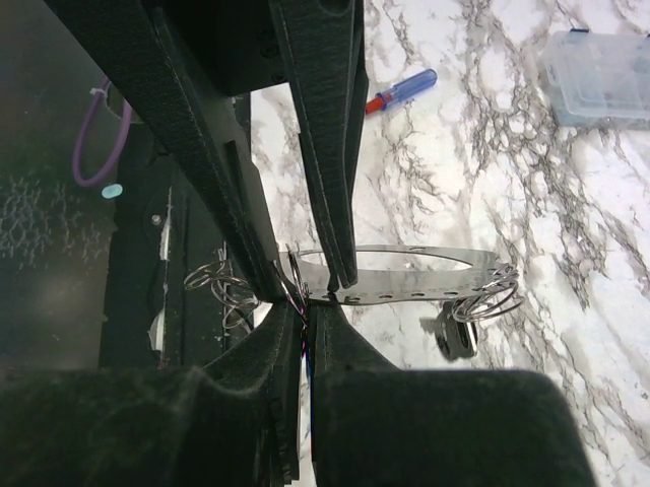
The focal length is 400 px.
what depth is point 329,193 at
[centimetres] roughly 10.7cm
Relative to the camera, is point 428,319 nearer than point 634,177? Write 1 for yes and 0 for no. 1
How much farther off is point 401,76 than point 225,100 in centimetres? roughly 42.9cm
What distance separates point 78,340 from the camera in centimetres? roughly 40.2cm
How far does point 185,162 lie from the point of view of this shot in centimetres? roughly 10.2cm
